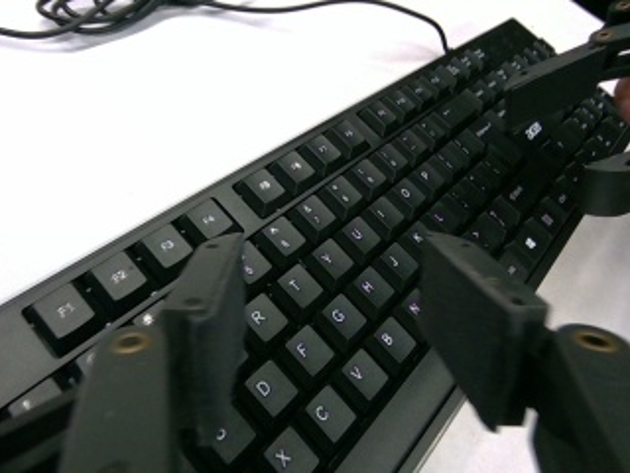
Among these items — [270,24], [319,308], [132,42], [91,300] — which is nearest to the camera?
[91,300]

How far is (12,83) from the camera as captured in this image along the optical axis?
18.9 cm

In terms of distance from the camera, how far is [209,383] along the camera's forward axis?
0.074 m

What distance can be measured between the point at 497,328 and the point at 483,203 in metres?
0.157

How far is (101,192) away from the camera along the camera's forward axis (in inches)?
6.90

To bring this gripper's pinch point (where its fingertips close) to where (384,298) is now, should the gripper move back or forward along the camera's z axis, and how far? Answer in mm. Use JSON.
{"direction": "forward", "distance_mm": 54}

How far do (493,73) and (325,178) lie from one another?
0.541ft

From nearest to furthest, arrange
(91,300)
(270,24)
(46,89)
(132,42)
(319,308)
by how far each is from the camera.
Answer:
(91,300), (319,308), (46,89), (132,42), (270,24)

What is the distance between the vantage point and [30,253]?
0.153 meters

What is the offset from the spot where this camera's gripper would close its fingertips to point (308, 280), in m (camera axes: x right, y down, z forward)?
(-0.008, 0.009, 0.046)

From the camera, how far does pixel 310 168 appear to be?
0.615ft

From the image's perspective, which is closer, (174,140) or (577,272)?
(174,140)

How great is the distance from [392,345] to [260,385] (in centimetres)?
5.2

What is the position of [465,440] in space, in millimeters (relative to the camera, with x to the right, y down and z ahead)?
(60, 81, 171)

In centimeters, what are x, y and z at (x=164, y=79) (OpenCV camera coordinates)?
(-7.9, -8.2, 22.0)

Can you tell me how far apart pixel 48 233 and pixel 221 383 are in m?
0.123

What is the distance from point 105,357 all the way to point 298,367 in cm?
8.8

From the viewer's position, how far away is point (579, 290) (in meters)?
0.235

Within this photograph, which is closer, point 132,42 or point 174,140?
point 174,140

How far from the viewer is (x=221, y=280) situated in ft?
0.270

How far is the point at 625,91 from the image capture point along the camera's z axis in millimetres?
200

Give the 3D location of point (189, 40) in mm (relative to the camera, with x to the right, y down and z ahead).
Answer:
(-72, -112, 241)

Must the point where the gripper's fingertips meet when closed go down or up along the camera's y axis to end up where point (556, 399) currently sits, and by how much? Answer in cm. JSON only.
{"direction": "down", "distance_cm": 1.8}

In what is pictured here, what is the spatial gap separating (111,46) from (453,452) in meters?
0.250

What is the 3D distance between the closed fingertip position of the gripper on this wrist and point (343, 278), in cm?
5.5

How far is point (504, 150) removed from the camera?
0.244 metres
